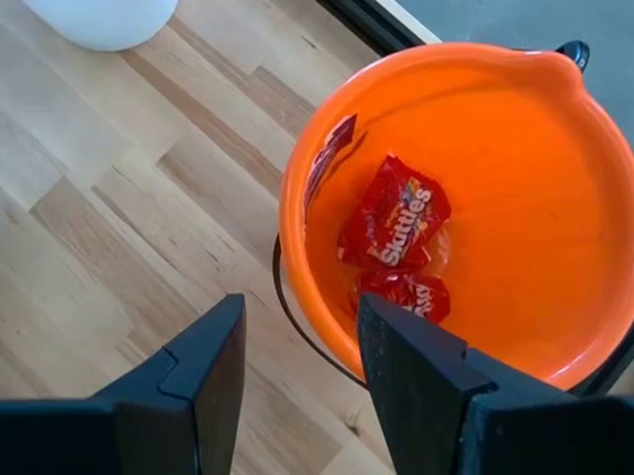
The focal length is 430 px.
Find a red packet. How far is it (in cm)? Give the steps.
Location: (400, 213)
Edges: (371, 267), (425, 177)
Apparent span = √((425 − 371)² + (267 − 177)²) = 105 px
Physical span ≈ 7.3 cm
Depth = focal length × physical span / apparent span = 430 × 7.3 / 105 = 29.9 cm
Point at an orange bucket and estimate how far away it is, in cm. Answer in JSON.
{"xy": [484, 112], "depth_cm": 22.6}
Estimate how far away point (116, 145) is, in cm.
32.5
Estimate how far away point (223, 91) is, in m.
0.333
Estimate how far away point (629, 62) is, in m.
1.278
